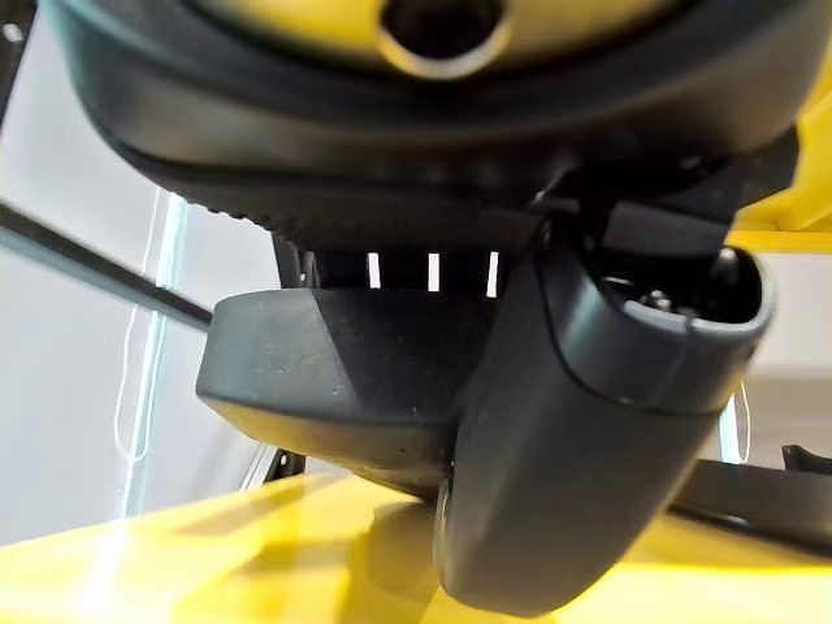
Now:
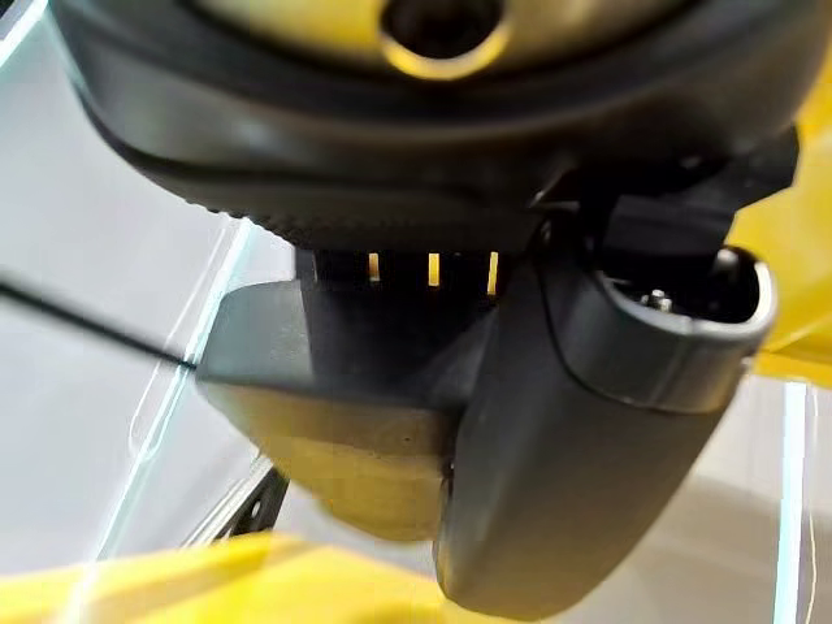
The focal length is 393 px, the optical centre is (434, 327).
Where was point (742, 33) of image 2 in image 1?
on the gripper
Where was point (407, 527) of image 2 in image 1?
hidden
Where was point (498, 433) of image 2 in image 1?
on the gripper
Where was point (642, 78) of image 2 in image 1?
on the gripper
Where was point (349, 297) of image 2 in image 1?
moved
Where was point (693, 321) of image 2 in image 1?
on the gripper
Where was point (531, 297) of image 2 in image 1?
on the gripper
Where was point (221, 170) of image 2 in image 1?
on the gripper
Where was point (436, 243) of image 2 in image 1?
on the gripper
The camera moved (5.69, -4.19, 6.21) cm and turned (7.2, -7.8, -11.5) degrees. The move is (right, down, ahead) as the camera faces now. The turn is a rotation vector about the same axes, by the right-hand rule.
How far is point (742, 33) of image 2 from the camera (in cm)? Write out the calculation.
In image 1: it moves with the camera, so can't triangulate
Depth by eye ≈ 4.1 cm
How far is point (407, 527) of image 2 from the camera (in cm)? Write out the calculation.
In image 1: hidden, so can't triangulate
Depth by eye ≈ 14.3 cm
